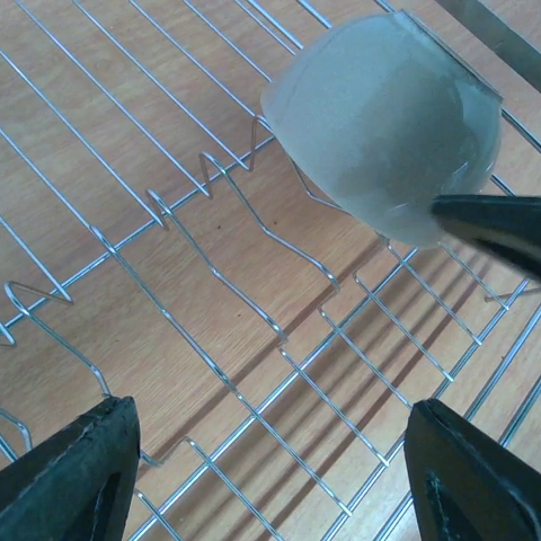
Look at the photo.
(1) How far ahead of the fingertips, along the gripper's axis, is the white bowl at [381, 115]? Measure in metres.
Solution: ~0.103 metres
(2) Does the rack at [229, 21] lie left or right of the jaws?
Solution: left
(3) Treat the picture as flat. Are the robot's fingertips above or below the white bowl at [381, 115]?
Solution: below
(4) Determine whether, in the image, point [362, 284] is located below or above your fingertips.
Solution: above
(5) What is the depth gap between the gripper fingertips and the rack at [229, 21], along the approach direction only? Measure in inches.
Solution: ~12.3 inches
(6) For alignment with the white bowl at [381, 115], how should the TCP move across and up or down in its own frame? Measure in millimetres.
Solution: right 40 millimetres, then up 51 millimetres
